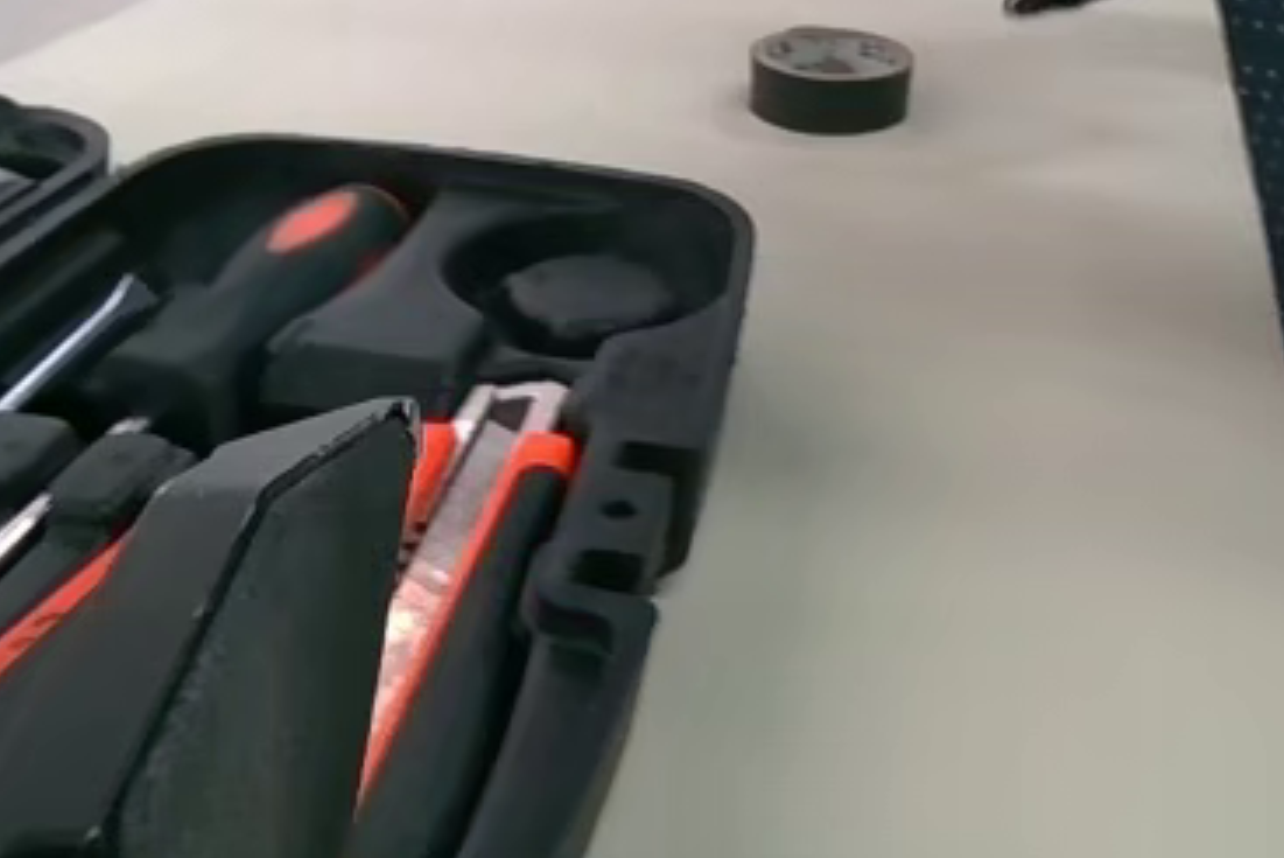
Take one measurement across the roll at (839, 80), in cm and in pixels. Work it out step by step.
Actual span ~ 4.9 cm
Edge pixels: (750, 80), (911, 80)
Span in pixels = 911 - 750 = 161 px
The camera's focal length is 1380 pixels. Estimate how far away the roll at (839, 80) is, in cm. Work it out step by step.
Distance = focal length * actual span / span in pixels = 1380 * 4.9 / 161 = 42.0 cm
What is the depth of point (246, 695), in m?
0.07
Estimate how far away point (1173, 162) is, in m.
0.40
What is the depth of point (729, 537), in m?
0.24
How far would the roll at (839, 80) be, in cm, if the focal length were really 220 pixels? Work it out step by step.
Distance = focal length * actual span / span in pixels = 220 * 4.9 / 161 = 6.7 cm
